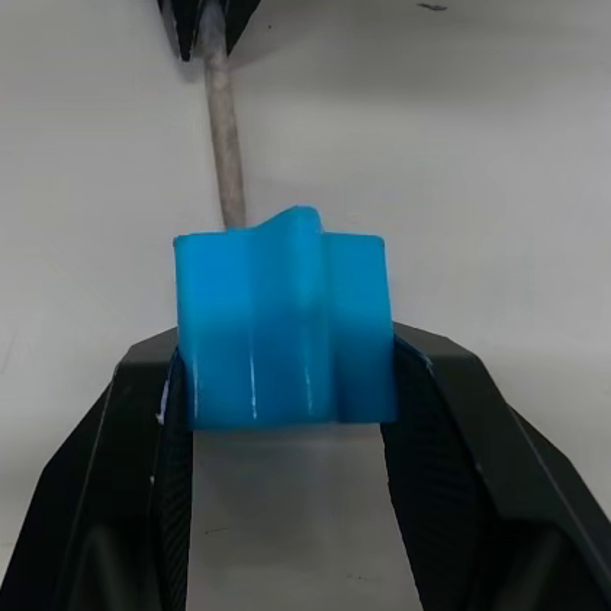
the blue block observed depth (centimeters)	7.9
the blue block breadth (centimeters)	3.2
